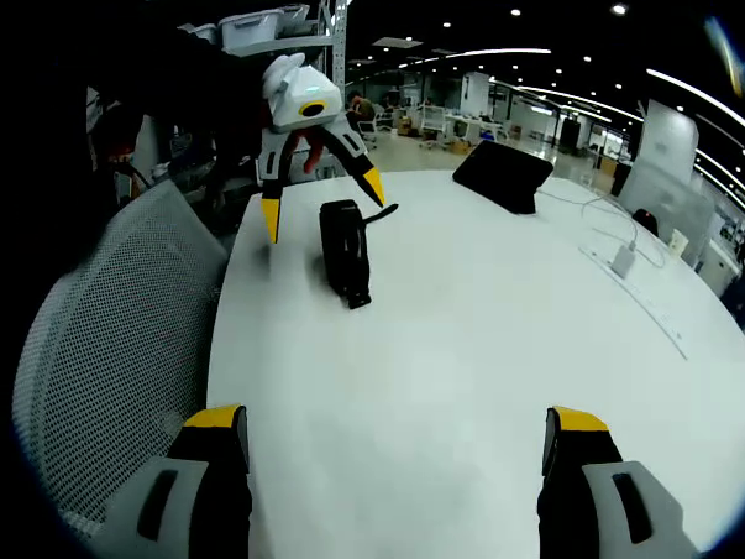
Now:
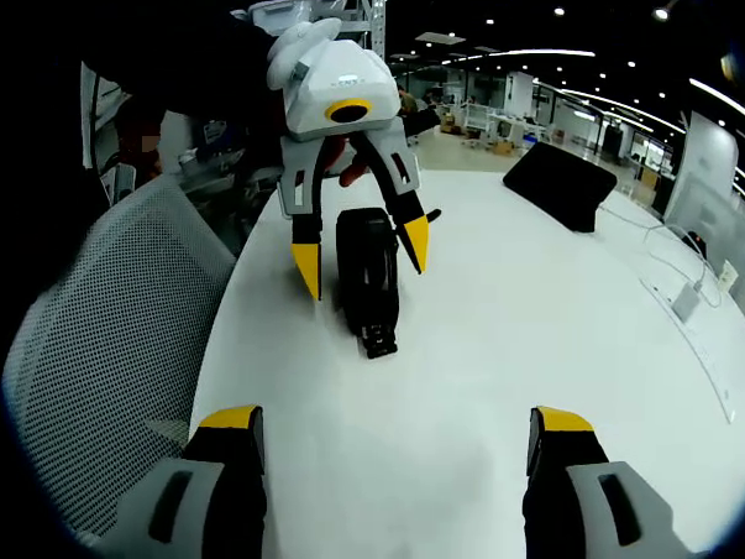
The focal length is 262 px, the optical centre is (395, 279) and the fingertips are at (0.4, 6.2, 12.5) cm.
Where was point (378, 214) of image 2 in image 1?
[351, 203]
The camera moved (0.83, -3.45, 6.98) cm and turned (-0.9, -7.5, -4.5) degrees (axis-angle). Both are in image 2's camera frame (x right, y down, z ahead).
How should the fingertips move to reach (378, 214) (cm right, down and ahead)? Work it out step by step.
In image 1: (351, 203)
Lens distortion: too large to triangulate
Estimated depth ≈ 19.9 cm
Right of the camera = (x − centre x) × depth ÷ focal length = (378 − 395) × 19.9 ÷ 262 = -1.3 cm
Down from the camera = (y − centre y) × depth ÷ focal length = (214 − 279) × 19.9 ÷ 262 = -4.9 cm
From the fingertips = (right, down, depth) − fingertips = (-1.3, -4.9, 19.9) − (0.4, 6.2, 12.5) = (-1.7, -11.1, 7.4) cm
Between the fingers? no
